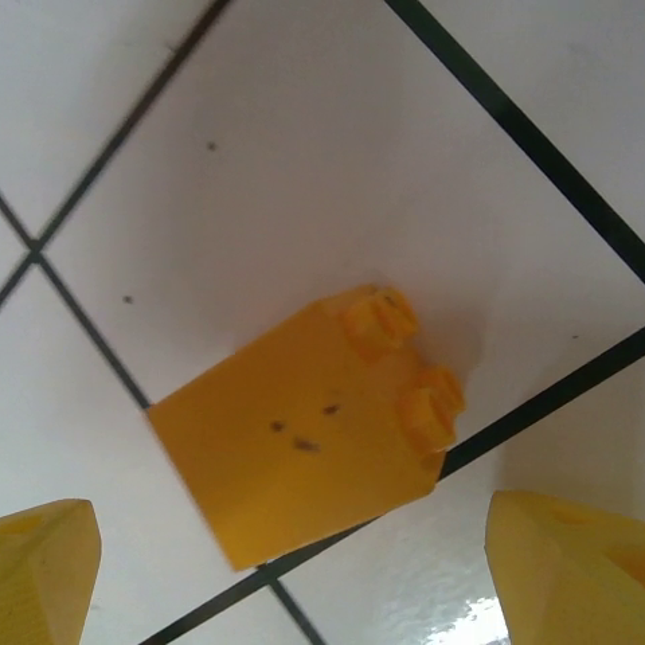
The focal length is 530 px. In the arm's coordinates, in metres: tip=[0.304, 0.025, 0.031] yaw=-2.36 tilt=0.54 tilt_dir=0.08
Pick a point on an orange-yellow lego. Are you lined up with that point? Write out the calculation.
Orange-yellow lego: pixel (303, 437)
Where the gripper would land: (289, 524)
Offset right in the image ≈ 0.006 m
Offset up in the image ≈ 0.019 m
Image right, in the arm's axes = (cos(yaw), sin(yaw)) = (cos(-2.36), sin(-2.36)) = (-0.710, -0.704)
Image up, in the arm's axes = (-sin(yaw), cos(yaw)) = (0.704, -0.710)
Move = offset right × image right + offset up × image up = 0.006 × (-0.710, -0.704) + 0.019 × (0.704, -0.710) = (0.009, -0.018) m
New position = tip + move = (0.304, 0.025) + (0.009, -0.018) = (0.313, 0.007) m
Distance to move = √(0.009² + (-0.018)²) = 0.02012 m
Lined up (within 0.02 m)? 0.02012 ≥ 0.02, so no
